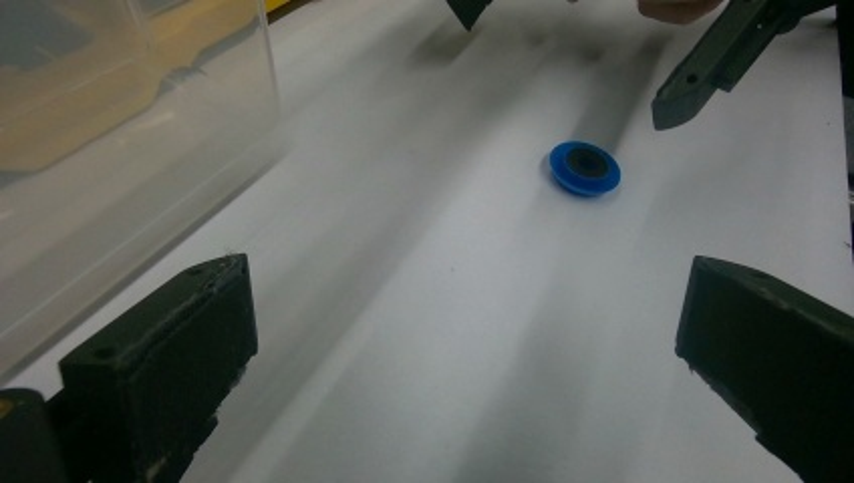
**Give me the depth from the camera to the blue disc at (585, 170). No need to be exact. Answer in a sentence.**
The blue disc at (585, 170) has a depth from the camera of 0.17 meters.

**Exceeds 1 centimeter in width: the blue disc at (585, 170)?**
yes

